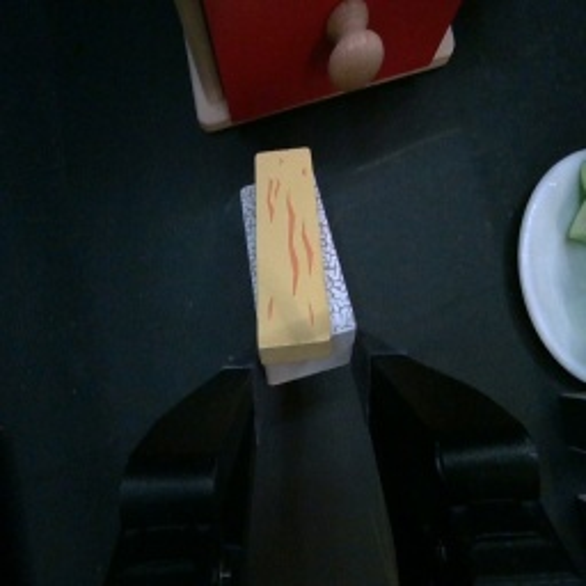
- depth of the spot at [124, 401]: 19 cm
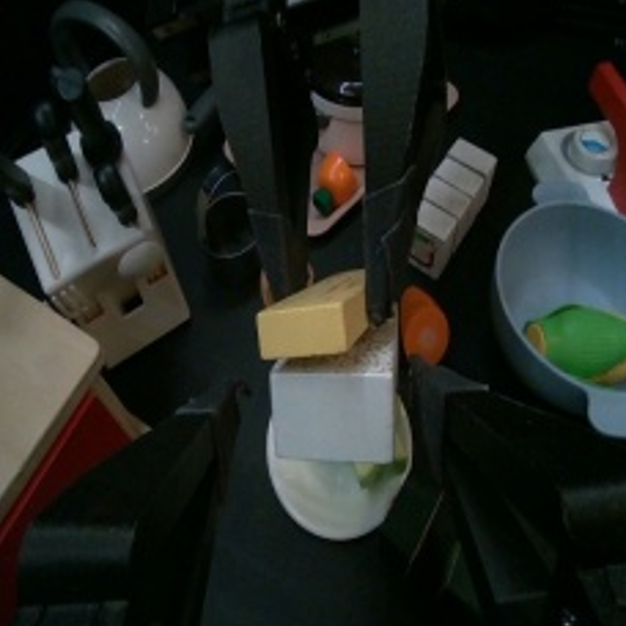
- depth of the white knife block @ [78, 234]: 27 cm
